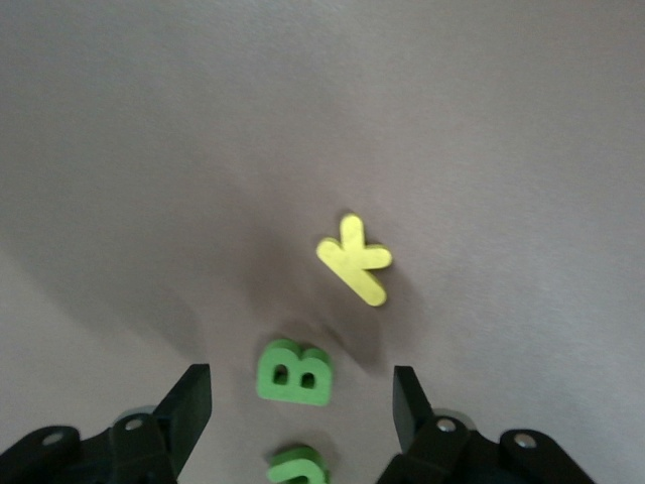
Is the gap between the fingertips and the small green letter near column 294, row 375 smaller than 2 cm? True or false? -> True
